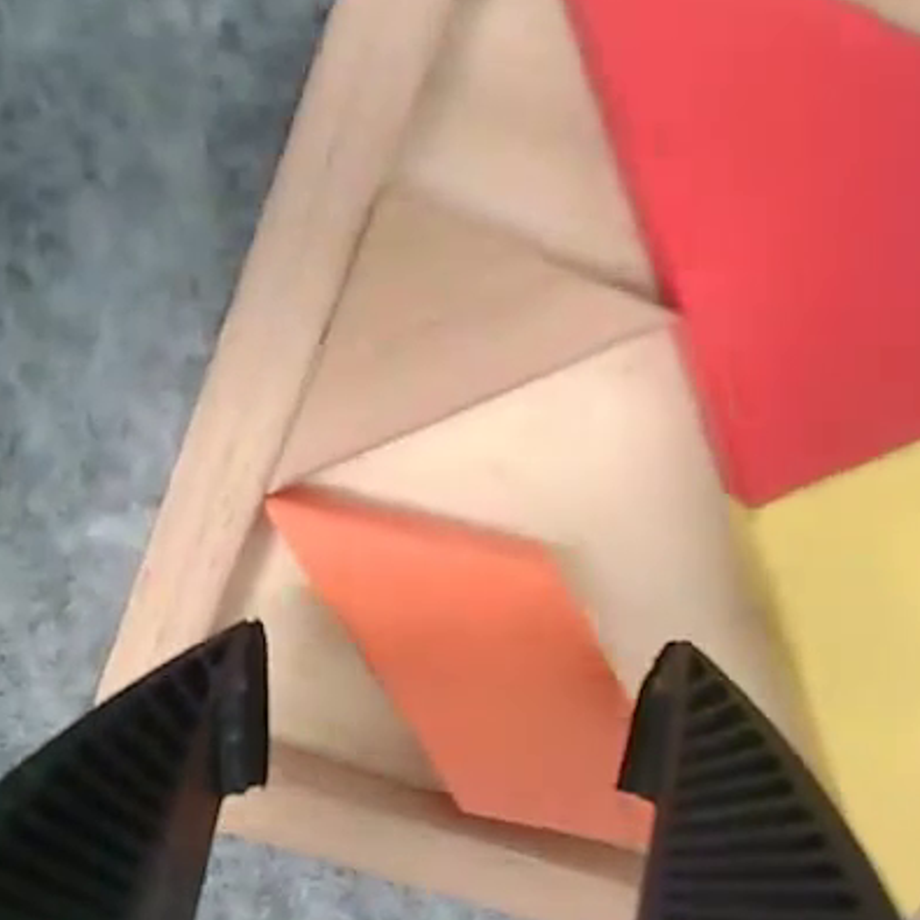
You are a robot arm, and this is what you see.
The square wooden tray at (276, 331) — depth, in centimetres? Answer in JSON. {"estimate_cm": 11.6}
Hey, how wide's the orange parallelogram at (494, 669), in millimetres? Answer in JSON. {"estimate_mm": 25}
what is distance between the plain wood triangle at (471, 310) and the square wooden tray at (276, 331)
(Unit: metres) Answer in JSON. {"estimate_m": 0.022}
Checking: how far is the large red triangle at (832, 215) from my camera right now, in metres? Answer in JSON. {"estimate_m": 0.111}
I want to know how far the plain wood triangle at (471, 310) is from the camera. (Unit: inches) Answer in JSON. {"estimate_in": 4.6}
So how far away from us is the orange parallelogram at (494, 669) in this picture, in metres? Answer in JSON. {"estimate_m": 0.127}
